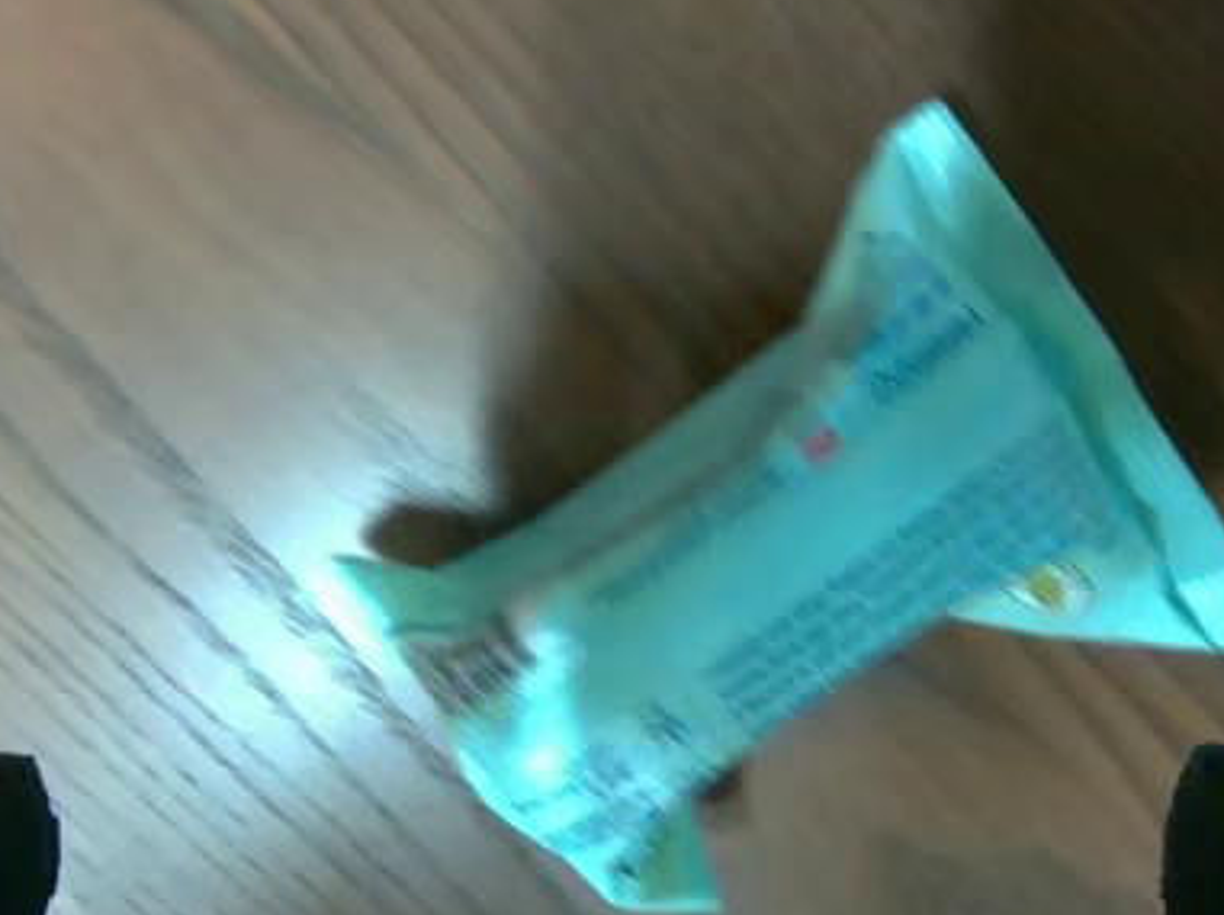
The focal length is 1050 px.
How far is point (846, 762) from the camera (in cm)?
18.0
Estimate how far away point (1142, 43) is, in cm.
16.1
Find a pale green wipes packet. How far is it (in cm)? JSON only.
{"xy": [926, 470], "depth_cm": 13.3}
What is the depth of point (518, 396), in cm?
17.8
